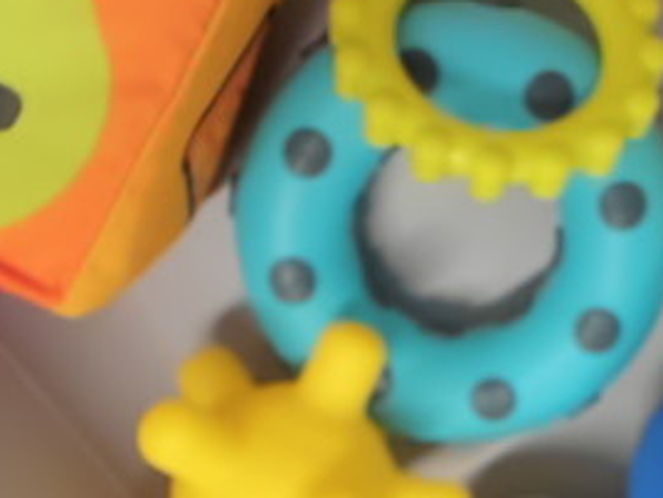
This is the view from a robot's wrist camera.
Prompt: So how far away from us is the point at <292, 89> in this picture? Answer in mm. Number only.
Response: 261

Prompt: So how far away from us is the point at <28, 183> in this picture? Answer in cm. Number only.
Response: 21.9

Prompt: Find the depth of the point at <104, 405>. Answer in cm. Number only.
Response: 29.3

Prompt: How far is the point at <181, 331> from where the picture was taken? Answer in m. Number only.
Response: 0.296

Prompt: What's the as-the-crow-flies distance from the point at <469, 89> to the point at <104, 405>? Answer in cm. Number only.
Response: 11.2

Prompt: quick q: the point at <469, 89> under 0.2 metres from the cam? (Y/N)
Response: N

